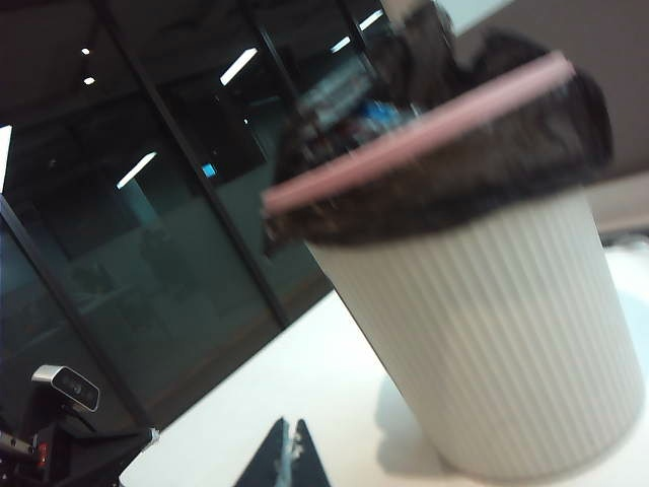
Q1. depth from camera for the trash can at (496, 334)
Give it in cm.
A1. about 29 centimeters

